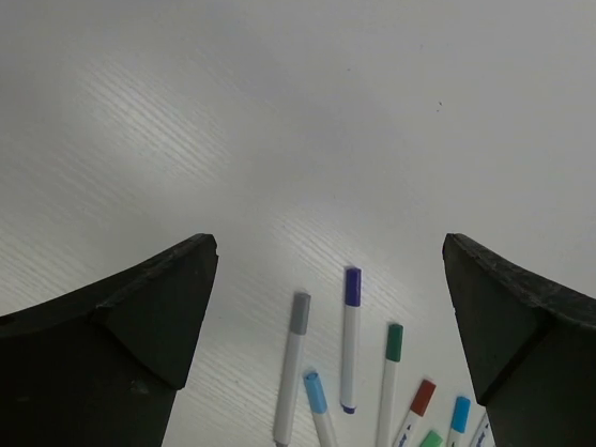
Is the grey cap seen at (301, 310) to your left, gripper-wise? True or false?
True.
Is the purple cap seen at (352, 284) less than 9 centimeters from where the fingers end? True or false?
False.
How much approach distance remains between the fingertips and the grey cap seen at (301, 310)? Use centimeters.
5.6 centimeters.
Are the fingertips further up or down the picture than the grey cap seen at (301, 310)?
Up.
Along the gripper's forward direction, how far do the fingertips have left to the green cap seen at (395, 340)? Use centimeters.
5.1 centimeters.
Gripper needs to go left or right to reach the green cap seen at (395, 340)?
Right.
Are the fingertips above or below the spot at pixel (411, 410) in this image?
Above.
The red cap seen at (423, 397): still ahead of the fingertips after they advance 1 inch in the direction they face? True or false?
False.
